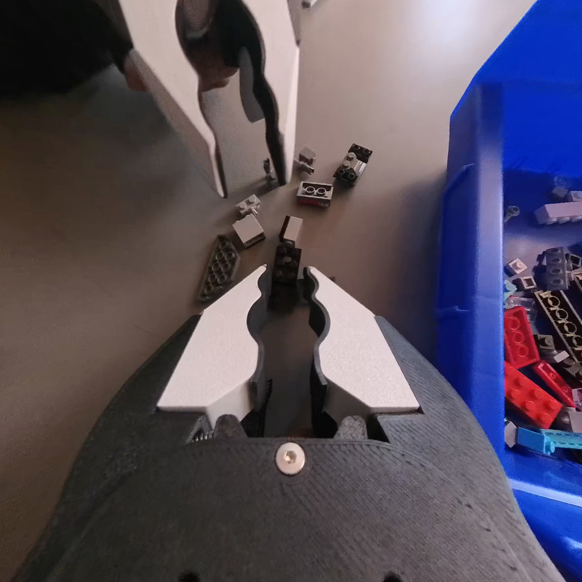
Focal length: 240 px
Which lies at a shorter distance from the camera: pixel 570,187 or pixel 70,169? Answer: Pixel 570,187
Judging from the image, how far is pixel 70,169 from pixel 75,94? Answer: 8.6 centimetres
camera to pixel 468,221 distance pls Answer: 11.6 centimetres
